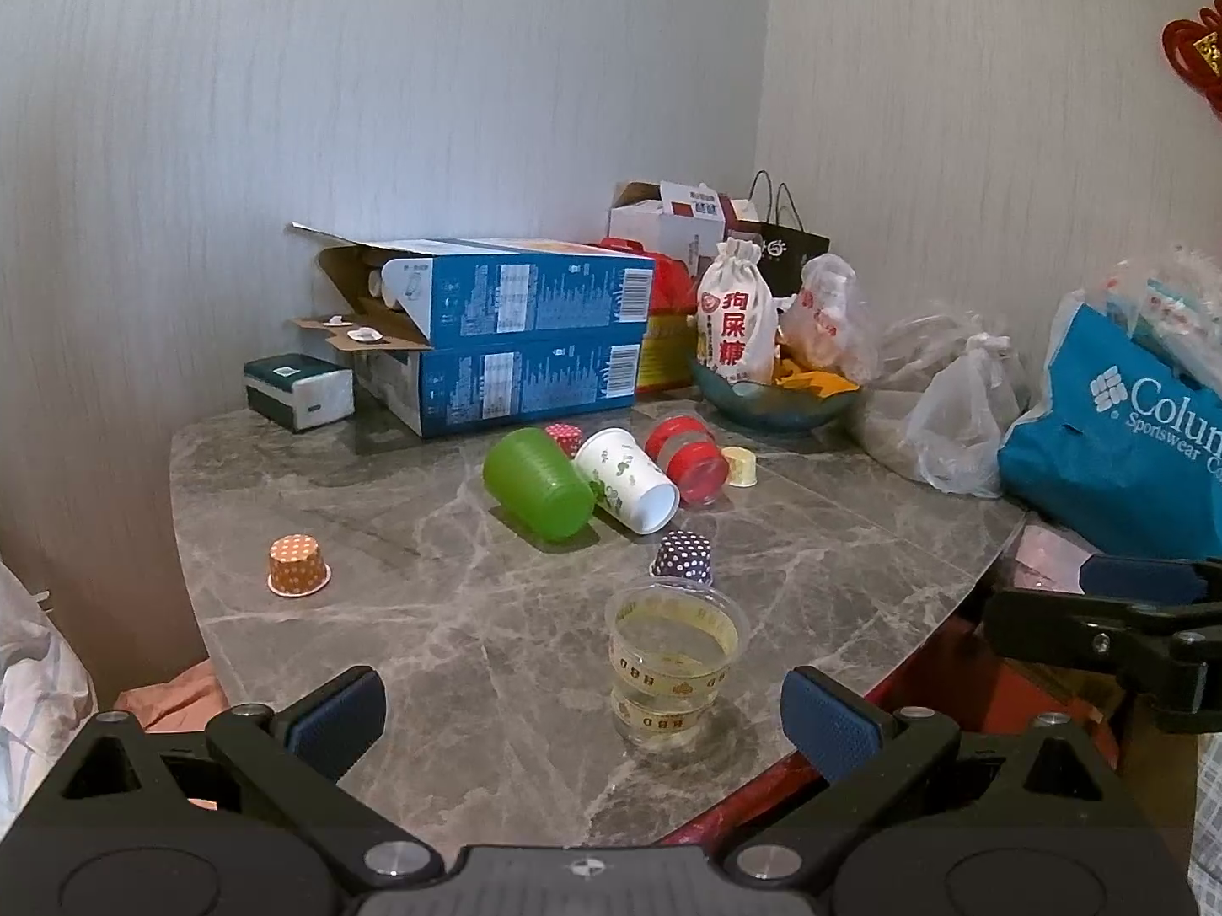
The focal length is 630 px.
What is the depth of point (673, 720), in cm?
31.5
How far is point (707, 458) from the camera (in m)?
0.567
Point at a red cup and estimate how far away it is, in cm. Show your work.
Pixel: (682, 446)
Opposite edges: (663, 422), (717, 494)
Span in pixels = √((717 − 663)² + (494 − 422)²) = 90 px
Real span ≈ 8.6 cm
Depth = focal length × real span ÷ span in pixels = 630 × 8.6 ÷ 90 = 60.2 cm
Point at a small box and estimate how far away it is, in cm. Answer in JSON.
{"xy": [293, 388], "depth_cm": 65.1}
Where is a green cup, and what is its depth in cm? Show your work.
Pixel: (527, 473)
Opposite edges: (497, 442), (583, 527)
Span in pixels = √((583 − 497)² + (527 − 442)²) = 121 px
Real span ≈ 10.1 cm
Depth = focal length × real span ÷ span in pixels = 630 × 10.1 ÷ 121 = 52.6 cm
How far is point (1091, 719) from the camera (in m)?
0.576
